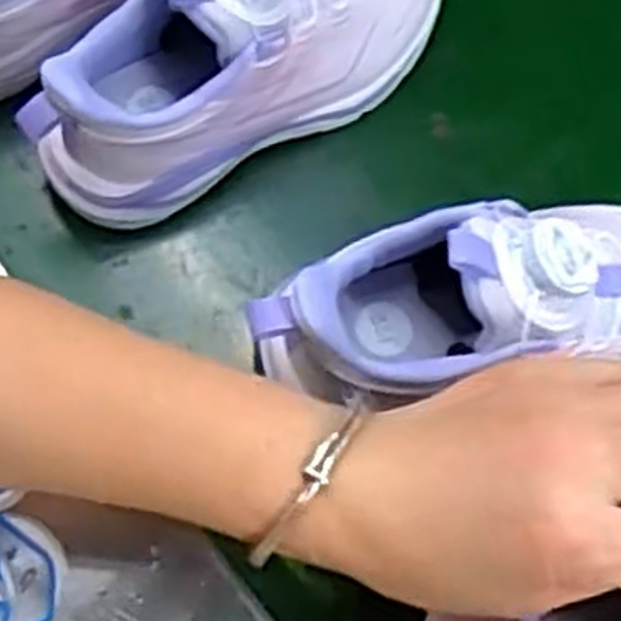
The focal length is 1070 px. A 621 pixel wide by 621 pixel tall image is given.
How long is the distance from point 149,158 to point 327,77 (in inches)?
3.49

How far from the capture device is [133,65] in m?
0.46

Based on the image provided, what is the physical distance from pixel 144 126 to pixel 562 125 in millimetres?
209

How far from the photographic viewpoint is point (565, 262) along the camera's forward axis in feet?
1.26

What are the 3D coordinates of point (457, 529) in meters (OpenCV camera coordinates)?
(0.041, 0.061, 0.329)

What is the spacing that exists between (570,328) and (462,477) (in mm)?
90

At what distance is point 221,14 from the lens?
39.8 cm

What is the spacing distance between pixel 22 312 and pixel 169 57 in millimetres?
164

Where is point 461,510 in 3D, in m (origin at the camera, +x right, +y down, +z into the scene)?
(0.042, 0.056, 0.330)

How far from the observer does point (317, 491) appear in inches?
13.60

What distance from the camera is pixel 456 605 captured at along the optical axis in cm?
34.3

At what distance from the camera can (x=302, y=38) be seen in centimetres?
43.3

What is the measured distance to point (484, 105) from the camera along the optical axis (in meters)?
0.52

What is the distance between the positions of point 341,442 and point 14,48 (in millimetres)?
224

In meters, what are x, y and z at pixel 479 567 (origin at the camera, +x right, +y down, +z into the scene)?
(0.047, 0.071, 0.328)

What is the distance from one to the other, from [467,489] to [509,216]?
11.7 centimetres

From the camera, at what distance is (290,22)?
42.0 cm

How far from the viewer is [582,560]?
0.32 metres
